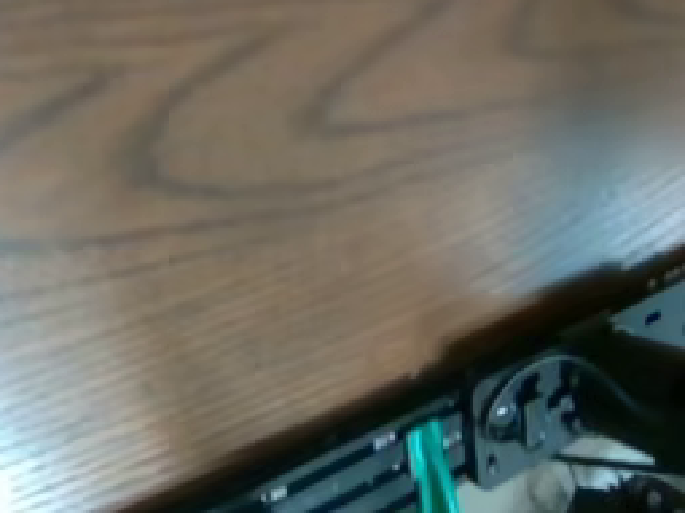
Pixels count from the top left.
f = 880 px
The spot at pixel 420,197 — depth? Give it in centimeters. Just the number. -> 48.6
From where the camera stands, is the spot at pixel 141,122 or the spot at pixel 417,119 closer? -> spot at pixel 141,122
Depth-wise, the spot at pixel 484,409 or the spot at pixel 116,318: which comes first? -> spot at pixel 116,318
